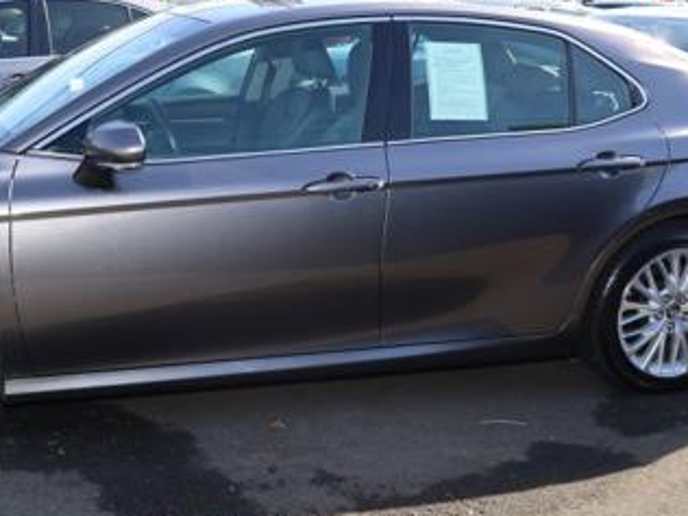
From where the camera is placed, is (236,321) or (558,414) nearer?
(236,321)

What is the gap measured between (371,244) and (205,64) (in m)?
0.93

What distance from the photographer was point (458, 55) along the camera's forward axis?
4180 mm

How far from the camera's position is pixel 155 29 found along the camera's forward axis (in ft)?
13.7

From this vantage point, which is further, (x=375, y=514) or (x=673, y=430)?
(x=673, y=430)

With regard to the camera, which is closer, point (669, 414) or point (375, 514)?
point (375, 514)

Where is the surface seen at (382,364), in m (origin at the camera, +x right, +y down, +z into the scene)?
(0.15, 0.42, 4.09)

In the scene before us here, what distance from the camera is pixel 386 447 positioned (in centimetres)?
407

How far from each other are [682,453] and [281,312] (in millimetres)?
1692

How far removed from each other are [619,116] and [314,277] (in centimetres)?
153

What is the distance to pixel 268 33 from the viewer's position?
155 inches

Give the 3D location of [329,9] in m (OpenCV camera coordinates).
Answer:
(-0.06, -0.99, 4.07)

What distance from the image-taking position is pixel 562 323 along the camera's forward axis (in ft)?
14.5

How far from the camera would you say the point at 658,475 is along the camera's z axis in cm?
403

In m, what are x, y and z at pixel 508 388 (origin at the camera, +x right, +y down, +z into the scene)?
(0.73, 0.59, 4.76)

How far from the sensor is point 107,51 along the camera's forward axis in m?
4.17

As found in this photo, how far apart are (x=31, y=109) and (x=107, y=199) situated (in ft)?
1.92

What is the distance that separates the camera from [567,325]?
442 cm

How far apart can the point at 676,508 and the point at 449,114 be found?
166 cm

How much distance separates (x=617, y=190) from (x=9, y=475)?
2648 millimetres

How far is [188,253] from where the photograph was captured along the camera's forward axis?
3.68 metres
